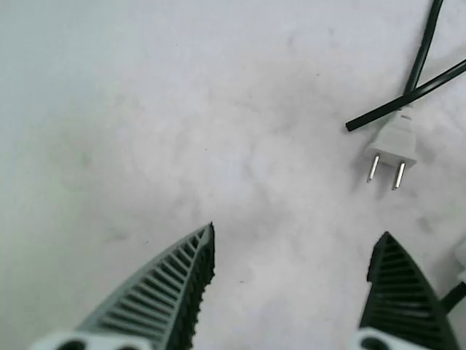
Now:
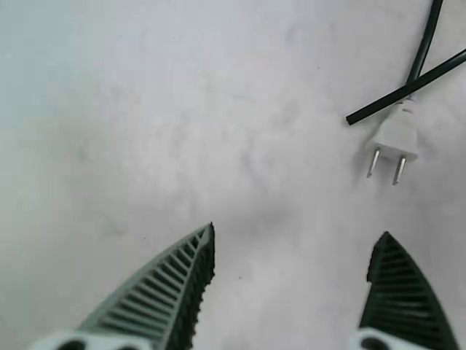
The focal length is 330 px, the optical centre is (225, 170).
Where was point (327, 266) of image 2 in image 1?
[327, 270]
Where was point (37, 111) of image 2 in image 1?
[42, 116]
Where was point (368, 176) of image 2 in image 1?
[367, 181]
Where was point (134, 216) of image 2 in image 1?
[136, 220]
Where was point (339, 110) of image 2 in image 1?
[339, 117]
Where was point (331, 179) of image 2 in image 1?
[331, 183]
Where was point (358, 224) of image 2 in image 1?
[358, 229]
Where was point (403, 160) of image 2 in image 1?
[403, 165]
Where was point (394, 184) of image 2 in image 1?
[393, 189]
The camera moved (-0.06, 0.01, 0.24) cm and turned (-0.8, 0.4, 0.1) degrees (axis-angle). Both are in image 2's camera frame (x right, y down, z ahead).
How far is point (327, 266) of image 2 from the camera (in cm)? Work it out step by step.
In image 1: (327, 270)
Lens distortion: small
With the camera's turn undone = (327, 270) rotated by (0.8, -0.4, -0.1) degrees = (324, 265)
Disparity in x = 324 - 327 = -3 px, too small to triangulate
Depth ≈ 15.0 cm
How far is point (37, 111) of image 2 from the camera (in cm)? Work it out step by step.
In image 1: (42, 116)
Lens distortion: small
With the camera's turn undone = (42, 116) rotated by (0.8, -0.4, -0.1) degrees = (38, 111)
Disparity in x = 38 - 37 = 1 px, too small to triangulate
Depth ≈ 18.2 cm
